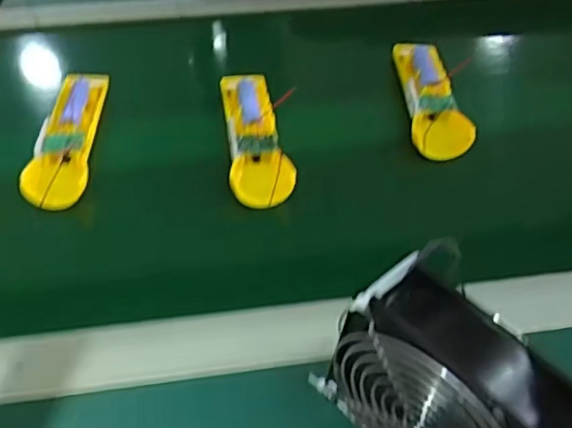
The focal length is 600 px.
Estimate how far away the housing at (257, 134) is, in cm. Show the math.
Endpoints: (252, 74), (265, 209)
Physical span: about 12.4 cm
Span in pixels = sqrt((265 - 252)^2 + (209 - 74)^2) = 136 px
Depth = focal length * physical span / span in pixels = 600 * 12.4 / 136 = 54.7 cm
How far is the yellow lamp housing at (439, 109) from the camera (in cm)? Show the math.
Endpoints: (397, 44), (454, 159)
Physical span: about 12.7 cm
Span in pixels = sqrt((454 - 397)^2 + (159 - 44)^2) = 128 px
Depth = focal length * physical span / span in pixels = 600 * 12.7 / 128 = 59.5 cm
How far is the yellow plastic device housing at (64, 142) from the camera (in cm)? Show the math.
Endpoints: (101, 74), (40, 209)
Physical span: about 13.3 cm
Span in pixels = sqrt((101 - 40)^2 + (209 - 74)^2) = 148 px
Depth = focal length * physical span / span in pixels = 600 * 13.3 / 148 = 53.9 cm
